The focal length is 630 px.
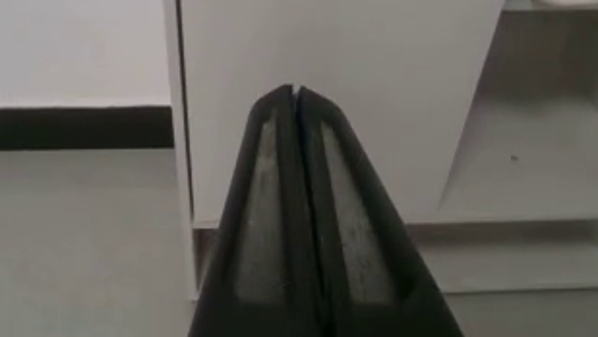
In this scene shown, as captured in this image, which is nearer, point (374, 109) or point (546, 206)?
point (374, 109)

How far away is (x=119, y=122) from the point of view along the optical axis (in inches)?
33.82

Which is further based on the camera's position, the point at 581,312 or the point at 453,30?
the point at 581,312

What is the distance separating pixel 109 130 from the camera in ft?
2.84

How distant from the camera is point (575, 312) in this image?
0.81 meters

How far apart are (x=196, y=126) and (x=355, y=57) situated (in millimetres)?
144

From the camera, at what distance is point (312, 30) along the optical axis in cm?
48.4

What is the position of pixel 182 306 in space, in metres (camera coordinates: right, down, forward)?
(-0.137, 0.162, 0.743)

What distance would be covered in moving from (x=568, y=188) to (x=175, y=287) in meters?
0.46

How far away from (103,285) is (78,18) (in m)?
0.33

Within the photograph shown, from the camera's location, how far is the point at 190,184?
581 millimetres

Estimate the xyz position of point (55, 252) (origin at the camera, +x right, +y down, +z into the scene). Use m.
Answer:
(-0.306, 0.106, 0.778)

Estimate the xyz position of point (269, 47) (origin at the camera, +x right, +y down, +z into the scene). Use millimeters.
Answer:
(-23, -94, 489)

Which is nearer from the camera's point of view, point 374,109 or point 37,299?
point 374,109

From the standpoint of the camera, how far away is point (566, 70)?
0.86 meters

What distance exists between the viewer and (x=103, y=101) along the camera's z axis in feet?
2.77

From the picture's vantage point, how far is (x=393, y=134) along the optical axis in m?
0.58

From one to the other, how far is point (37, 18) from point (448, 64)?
502 millimetres

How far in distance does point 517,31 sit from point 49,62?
615 mm

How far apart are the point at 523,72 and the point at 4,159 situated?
0.71 meters

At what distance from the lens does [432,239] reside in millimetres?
817
